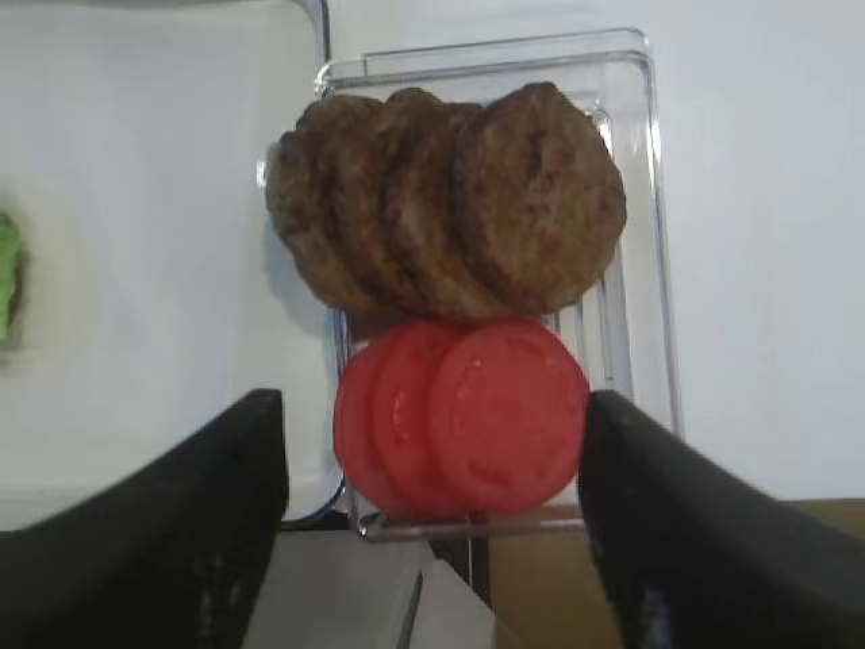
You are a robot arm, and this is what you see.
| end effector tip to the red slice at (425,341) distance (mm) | 147 |
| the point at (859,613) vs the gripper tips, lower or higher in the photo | lower |
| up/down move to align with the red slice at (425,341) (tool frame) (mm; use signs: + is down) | 45 |
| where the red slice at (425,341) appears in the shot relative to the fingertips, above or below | above |
